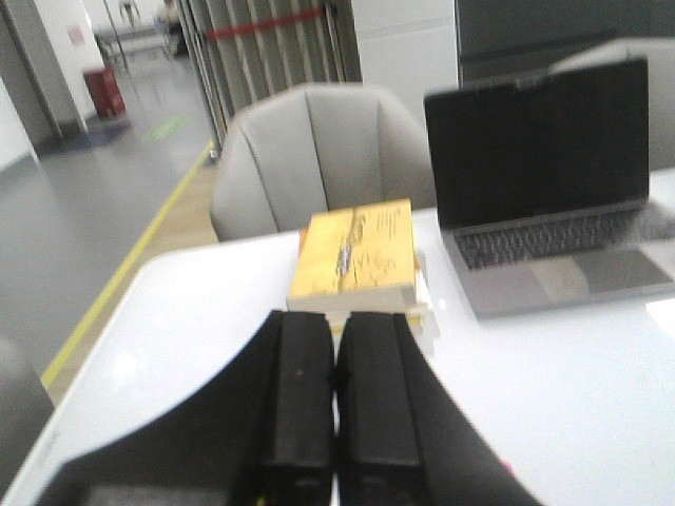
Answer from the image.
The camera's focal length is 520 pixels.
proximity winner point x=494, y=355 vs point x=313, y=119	point x=494, y=355
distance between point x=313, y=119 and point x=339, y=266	43.0 cm
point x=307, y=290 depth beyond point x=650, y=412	17.8 cm
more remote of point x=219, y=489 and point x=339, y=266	point x=339, y=266
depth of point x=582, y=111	75.4 cm
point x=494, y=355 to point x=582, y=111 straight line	43.4 cm
